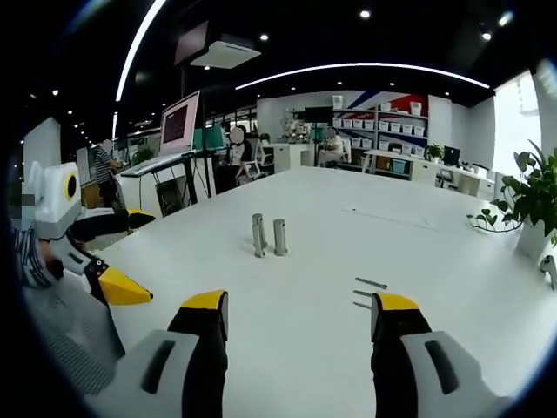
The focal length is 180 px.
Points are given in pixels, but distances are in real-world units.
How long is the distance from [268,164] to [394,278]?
3660 millimetres

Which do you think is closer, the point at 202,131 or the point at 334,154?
the point at 202,131

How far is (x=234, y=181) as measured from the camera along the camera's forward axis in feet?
8.156

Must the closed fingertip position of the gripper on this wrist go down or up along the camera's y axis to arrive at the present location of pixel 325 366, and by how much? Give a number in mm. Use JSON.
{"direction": "down", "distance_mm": 97}

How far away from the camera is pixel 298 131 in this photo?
4402 mm

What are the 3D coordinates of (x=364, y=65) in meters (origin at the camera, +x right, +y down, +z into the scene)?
(1.607, -3.199, 2.804)

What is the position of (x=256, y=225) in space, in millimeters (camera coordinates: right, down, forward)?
(-62, 24, 331)

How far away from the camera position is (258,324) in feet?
0.634

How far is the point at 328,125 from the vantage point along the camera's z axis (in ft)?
16.058

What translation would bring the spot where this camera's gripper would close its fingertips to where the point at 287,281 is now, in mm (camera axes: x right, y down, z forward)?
(-8, 42, 140)

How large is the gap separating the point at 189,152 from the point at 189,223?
0.279 m

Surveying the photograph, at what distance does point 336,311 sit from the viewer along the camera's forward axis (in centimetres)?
21.0

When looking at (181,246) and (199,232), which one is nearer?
(181,246)

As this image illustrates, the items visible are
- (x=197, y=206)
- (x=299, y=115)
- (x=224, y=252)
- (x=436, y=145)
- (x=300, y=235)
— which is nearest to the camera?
(x=224, y=252)

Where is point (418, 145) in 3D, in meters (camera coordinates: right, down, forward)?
(3.285, -1.723, 3.671)

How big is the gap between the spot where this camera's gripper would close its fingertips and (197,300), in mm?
71

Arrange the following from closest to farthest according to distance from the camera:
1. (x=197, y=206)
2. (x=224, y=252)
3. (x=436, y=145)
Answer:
1. (x=224, y=252)
2. (x=197, y=206)
3. (x=436, y=145)

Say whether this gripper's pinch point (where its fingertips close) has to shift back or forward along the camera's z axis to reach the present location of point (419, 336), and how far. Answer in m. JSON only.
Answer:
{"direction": "back", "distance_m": 0.077}

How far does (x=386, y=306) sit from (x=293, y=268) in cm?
22.4

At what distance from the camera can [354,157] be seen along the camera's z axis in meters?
4.779

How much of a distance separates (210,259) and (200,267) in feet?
0.092

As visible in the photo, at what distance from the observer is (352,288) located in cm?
24.4

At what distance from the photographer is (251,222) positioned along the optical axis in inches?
17.72

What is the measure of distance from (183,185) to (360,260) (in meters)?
2.315

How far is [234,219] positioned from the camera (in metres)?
0.471

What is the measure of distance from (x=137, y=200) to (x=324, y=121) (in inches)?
145.85
